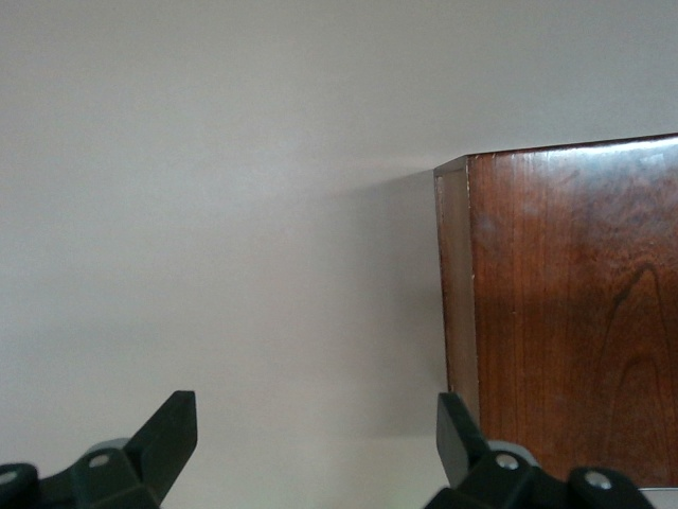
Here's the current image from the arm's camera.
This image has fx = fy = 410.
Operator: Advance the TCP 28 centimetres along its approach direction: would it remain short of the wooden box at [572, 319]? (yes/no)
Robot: No
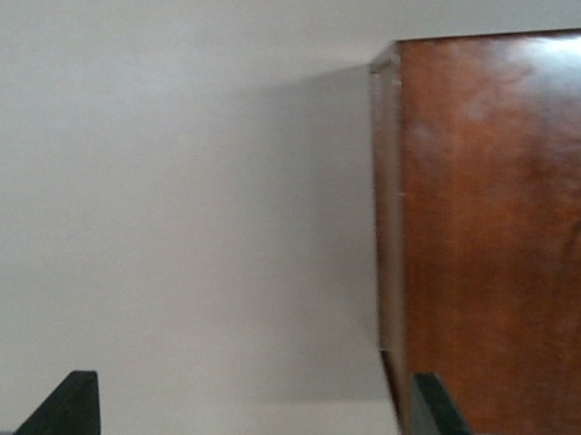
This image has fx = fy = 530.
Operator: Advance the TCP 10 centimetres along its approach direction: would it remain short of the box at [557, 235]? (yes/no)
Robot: Yes
